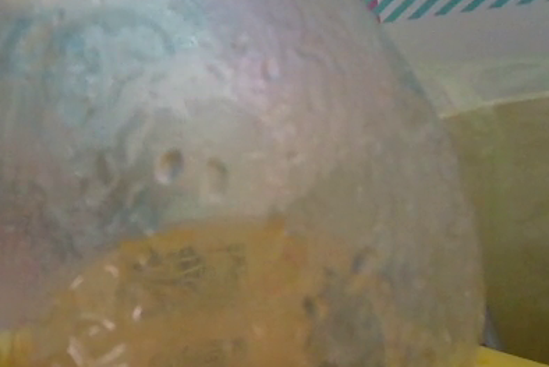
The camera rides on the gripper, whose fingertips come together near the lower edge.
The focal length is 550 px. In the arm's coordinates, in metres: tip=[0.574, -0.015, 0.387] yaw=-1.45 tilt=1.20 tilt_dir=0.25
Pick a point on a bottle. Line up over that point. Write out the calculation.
Bottle: pixel (187, 264)
Spot straight below the gripper: (214, 361)
Gap right in the picture ≈ 0.011 m (measured in the arm's xy plane; from this camera angle, the point appears left of the landing spot)
Gap up in the picture ≈ -0.007 m (measured in the arm's xy plane; from this camera angle, the point appears above the landing spot)
Picture right, in the arm's axes = (cos(yaw), sin(yaw)) = (cos(-1.45), sin(-1.45)) = (0.121, -0.993)
Picture up, in the arm's axes = (-sin(yaw), cos(yaw)) = (0.993, 0.121)
Move = gap right × picture right + gap up × picture up = 0.011 × (0.121, -0.993) + (-0.007) × (0.993, 0.121) = (-0.006, -0.012) m
New position = tip + move = (0.574, -0.015) + (-0.006, -0.012) = (0.568, -0.027) m
Distance to move = √((-0.006)² + (-0.012)²) = 0.013 m
Lined up already (within 0.02 m)? 0.013 < 0.02, so yes
